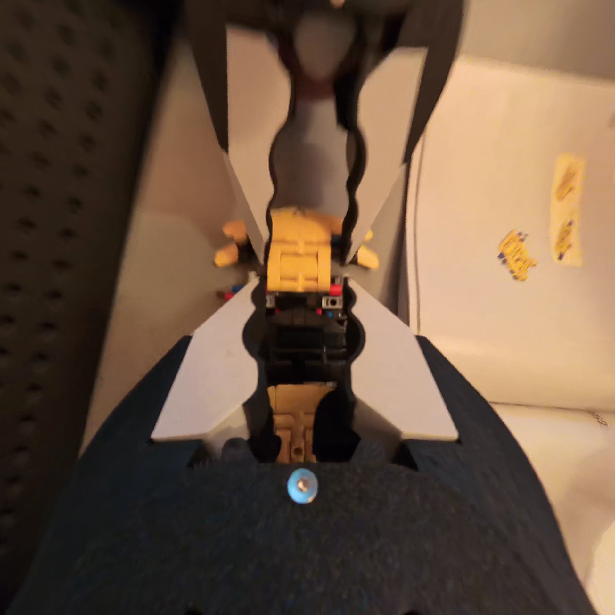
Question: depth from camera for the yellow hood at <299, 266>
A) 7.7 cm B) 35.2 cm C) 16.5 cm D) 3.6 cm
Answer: C) 16.5 cm

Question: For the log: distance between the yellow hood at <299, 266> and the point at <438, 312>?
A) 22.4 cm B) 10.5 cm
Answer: B) 10.5 cm

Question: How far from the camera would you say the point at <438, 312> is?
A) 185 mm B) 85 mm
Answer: A) 185 mm

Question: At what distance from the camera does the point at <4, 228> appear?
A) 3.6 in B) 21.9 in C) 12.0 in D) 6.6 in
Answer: D) 6.6 in

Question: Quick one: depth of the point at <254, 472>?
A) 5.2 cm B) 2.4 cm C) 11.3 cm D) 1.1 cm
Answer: A) 5.2 cm

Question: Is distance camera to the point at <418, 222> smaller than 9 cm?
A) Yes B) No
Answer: B) No

